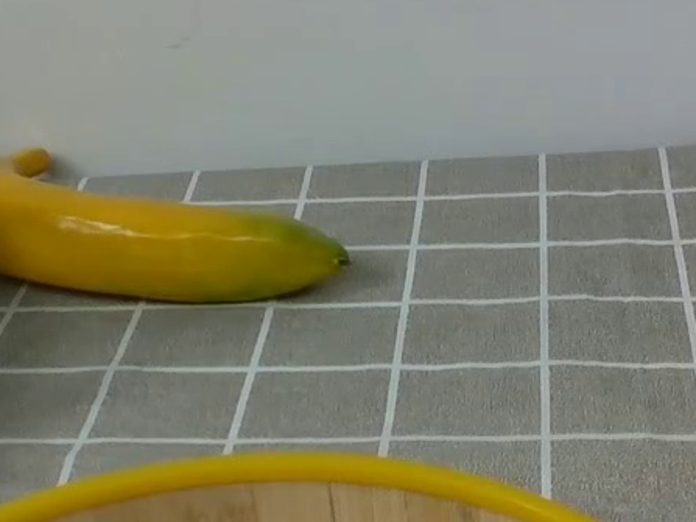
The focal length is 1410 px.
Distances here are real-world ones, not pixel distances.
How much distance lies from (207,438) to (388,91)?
0.208 metres

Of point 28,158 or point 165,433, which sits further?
point 28,158

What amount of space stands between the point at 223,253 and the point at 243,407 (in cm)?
6.7

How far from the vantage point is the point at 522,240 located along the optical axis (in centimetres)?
52.9

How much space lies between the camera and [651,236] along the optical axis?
1.720 ft

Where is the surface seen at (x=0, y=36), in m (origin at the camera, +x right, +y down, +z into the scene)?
(-0.145, -0.094, 0.597)

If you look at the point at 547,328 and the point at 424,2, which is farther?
the point at 424,2

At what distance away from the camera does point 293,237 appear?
0.500 m

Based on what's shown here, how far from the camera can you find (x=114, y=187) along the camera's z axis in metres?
0.608

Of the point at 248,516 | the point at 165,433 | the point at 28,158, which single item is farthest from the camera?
the point at 28,158

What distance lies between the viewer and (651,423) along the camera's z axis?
424 mm

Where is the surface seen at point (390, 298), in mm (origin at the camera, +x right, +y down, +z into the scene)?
(15, 13, 504)

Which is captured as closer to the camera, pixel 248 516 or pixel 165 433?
pixel 248 516

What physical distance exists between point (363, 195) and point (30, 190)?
0.135 metres

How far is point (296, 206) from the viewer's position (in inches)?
22.59

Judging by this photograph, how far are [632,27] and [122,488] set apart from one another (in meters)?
0.327

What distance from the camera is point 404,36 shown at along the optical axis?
579mm

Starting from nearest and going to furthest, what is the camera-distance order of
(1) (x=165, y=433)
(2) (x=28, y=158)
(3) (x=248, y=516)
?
(3) (x=248, y=516)
(1) (x=165, y=433)
(2) (x=28, y=158)

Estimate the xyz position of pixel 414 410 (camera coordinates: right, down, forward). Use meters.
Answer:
(0.021, 0.047, 0.442)

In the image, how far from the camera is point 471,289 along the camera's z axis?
1.650 feet

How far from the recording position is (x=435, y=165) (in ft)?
1.948

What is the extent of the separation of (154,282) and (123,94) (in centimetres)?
13.1

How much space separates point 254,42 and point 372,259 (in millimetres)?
117
